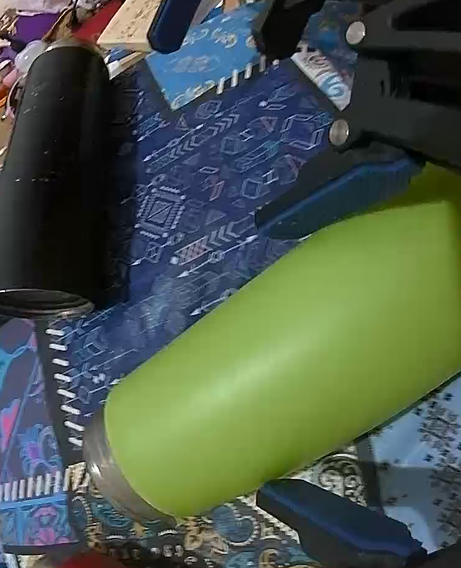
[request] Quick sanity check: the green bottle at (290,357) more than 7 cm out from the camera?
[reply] Yes
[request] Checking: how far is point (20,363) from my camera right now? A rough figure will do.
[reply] 23 cm
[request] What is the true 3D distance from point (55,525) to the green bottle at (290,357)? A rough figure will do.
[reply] 19 cm
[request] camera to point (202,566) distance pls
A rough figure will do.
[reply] 14 cm
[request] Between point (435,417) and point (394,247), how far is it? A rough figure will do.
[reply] 8 cm
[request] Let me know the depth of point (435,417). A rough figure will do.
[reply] 12 cm
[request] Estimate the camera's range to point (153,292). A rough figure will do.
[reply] 19 cm
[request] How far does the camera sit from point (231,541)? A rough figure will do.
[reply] 14 cm
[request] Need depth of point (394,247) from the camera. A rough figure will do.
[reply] 9 cm
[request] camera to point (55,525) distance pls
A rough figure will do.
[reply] 18 cm
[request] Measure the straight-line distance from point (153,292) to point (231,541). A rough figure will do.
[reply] 13 cm
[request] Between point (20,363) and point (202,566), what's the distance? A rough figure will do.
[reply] 18 cm
